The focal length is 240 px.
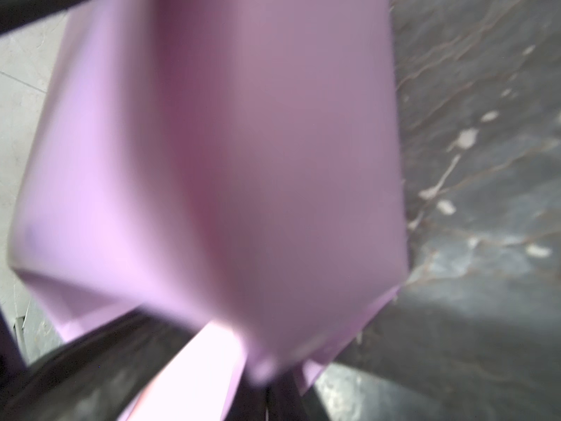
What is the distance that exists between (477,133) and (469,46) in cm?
2.8

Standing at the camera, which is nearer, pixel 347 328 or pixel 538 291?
pixel 538 291

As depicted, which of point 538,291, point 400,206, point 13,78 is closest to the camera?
point 538,291

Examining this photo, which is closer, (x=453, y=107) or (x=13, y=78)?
(x=453, y=107)

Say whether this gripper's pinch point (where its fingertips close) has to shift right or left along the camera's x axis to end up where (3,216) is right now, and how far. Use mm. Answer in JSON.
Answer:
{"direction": "left", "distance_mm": 544}

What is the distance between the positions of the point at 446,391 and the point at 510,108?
2.96 inches

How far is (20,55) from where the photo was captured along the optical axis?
1.453 feet

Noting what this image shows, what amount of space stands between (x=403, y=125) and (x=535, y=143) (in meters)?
0.033

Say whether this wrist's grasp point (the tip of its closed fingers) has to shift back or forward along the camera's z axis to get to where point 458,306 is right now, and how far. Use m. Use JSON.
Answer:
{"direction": "back", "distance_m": 0.026}

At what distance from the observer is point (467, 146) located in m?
0.074

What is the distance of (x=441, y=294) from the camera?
0.070 meters

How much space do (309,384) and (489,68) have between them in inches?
4.44

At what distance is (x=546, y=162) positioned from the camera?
0.064 m

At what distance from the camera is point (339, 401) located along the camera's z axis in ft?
0.263

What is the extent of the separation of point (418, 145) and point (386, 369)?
0.068 meters

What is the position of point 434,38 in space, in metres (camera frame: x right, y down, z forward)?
(0.053, -0.056, 0.085)

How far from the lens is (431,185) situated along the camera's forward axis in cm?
7.7

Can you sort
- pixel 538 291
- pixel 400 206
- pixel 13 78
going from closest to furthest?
pixel 538 291, pixel 400 206, pixel 13 78

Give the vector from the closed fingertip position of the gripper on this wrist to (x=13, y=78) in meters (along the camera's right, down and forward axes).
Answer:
(-0.520, -0.296, 0.343)

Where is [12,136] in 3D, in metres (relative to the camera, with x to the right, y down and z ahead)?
(-0.533, -0.138, 0.440)

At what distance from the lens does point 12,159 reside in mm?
443

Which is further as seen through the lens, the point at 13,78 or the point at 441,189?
the point at 13,78

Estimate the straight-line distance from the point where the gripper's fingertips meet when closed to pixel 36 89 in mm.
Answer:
685

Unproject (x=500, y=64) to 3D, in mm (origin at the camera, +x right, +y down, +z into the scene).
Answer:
(65, -40, 73)

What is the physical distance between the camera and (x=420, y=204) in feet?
0.255

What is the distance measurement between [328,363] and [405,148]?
0.076m

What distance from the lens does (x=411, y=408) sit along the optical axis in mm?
69
